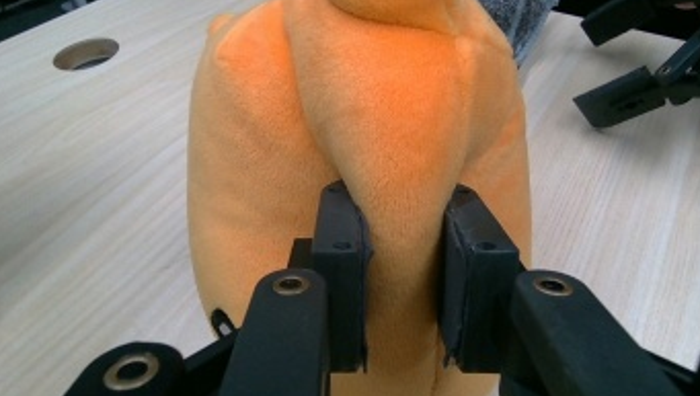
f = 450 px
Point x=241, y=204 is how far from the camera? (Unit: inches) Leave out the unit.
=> 4.2
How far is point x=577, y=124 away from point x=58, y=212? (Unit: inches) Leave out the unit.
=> 11.9
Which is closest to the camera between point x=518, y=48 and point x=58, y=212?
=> point x=58, y=212
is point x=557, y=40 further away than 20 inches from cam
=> Nope.
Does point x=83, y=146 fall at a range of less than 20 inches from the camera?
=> Yep.
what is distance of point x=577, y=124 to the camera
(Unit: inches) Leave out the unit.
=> 10.6
